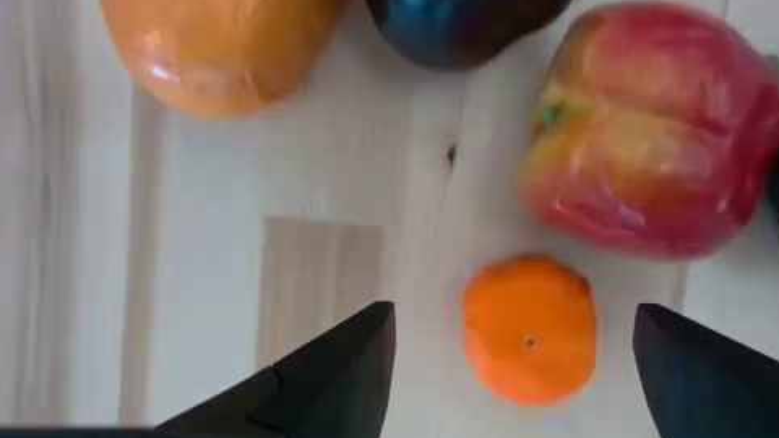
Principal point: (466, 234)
Question: how far away is the red apple from the gripper's fingertips in x, y and z? use centimeters and camera axes x right, y up, z backward, measuring from the fingertips.
Answer: (3.1, 4.4, -0.1)

